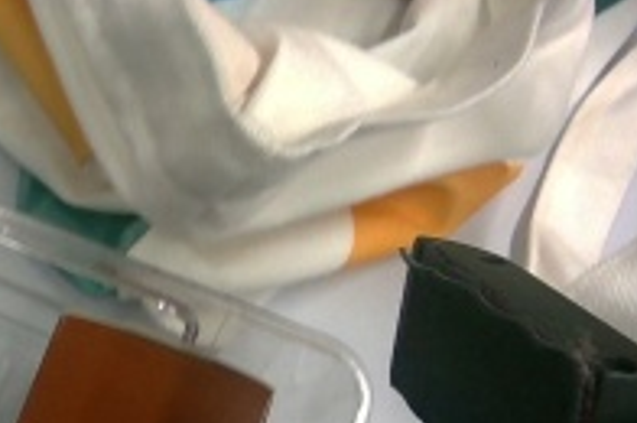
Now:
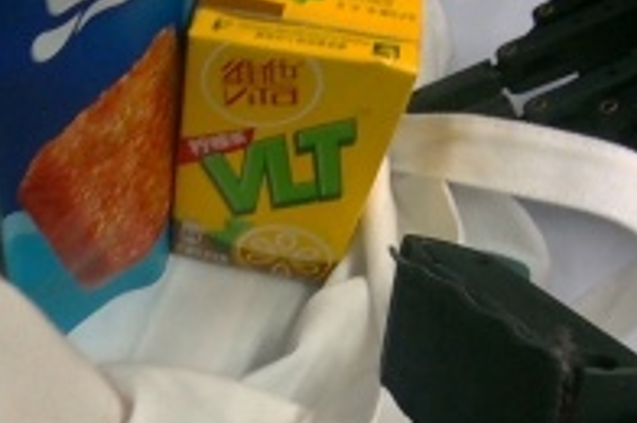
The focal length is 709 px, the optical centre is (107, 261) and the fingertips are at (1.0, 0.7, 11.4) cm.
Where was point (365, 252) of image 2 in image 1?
out of view
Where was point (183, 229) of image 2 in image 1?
out of view
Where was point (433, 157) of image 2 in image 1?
out of view
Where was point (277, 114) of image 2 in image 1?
out of view
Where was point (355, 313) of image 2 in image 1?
[468, 2]
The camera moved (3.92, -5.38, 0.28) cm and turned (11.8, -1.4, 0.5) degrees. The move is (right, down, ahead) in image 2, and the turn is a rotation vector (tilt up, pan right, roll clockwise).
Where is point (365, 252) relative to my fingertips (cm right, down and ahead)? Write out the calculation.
Same point in image 1: out of view, so can't triangulate
Depth ≈ 24.5 cm
Right of the camera = (x - centre x) × depth / focal length = (365 - 107) × 24.5 / 709 = 8.9 cm
Down from the camera = (y - centre y) × depth / focal length = (252 - 261) × 24.5 / 709 = -0.3 cm
Offset = (right, down, depth) - fingertips = (8.9, -0.3, 24.5) - (1.0, 0.7, 11.4) = (7.9, -1.0, 13.1) cm
Would closing now pinch that exact spot? no
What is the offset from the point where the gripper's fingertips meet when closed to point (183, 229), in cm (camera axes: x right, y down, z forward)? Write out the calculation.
Same point in image 1: out of view, so can't triangulate
Depth ≈ 26.7 cm
Right of the camera = (x - centre x) × depth / focal length = (183 - 107) × 26.7 / 709 = 2.9 cm
Down from the camera = (y - centre y) × depth / focal length = (229 - 261) × 26.7 / 709 = -1.2 cm
Offset = (right, down, depth) - fingertips = (2.9, -1.2, 26.7) - (1.0, 0.7, 11.4) = (1.9, -1.9, 15.3) cm
Would closing now pinch that exact spot? no
